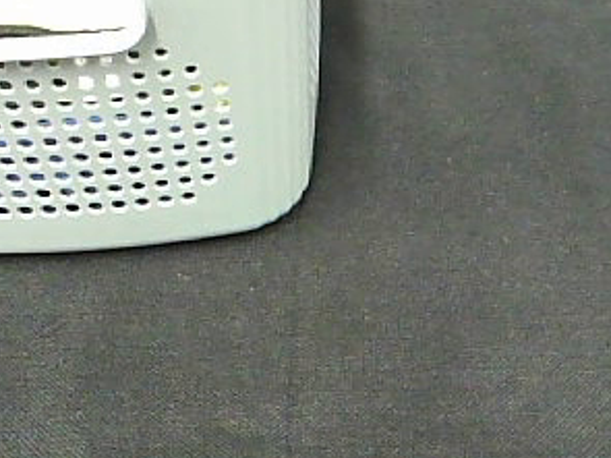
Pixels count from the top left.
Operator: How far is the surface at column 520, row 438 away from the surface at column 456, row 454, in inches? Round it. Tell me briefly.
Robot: roughly 1 inch
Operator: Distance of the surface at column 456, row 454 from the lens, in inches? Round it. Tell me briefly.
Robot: 16 inches or so.
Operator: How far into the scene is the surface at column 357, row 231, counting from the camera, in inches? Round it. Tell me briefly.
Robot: Looks like 19 inches.
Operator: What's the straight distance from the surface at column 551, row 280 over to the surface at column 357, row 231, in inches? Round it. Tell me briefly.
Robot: Just about 4 inches.
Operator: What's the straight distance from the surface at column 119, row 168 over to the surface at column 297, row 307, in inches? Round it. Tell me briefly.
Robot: Looks like 4 inches.
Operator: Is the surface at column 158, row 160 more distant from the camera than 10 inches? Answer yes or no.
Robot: Yes
